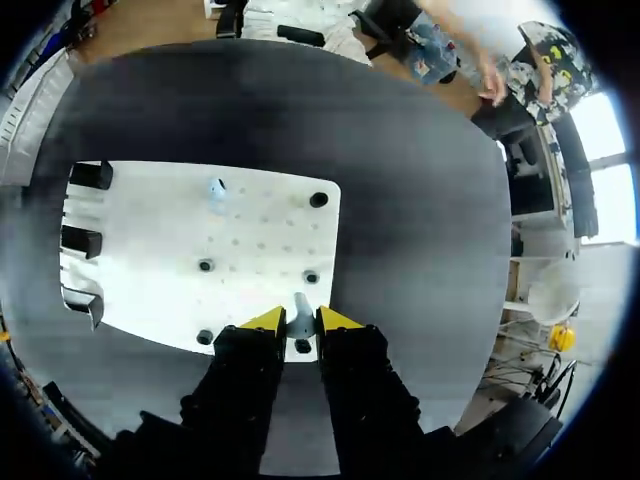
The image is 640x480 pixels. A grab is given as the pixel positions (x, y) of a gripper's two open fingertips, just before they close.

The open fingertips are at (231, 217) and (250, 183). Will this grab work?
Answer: No

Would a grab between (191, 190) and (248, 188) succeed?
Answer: Yes

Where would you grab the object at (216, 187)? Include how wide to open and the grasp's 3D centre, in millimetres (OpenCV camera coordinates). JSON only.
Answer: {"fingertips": [[201, 189], [237, 190]], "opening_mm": 29, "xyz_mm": [-69, -34, 152]}

